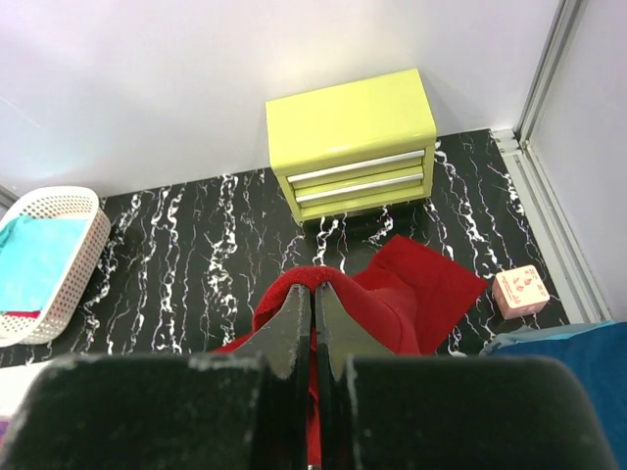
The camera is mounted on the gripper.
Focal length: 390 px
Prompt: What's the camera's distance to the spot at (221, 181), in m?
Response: 0.896 meters

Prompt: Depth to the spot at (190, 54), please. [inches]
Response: 25.0 inches

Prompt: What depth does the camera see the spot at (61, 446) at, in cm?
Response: 3.0 centimeters

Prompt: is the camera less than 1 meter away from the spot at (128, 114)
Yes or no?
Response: Yes

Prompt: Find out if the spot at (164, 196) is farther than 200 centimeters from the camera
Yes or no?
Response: No

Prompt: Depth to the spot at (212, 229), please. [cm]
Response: 83.0 centimeters

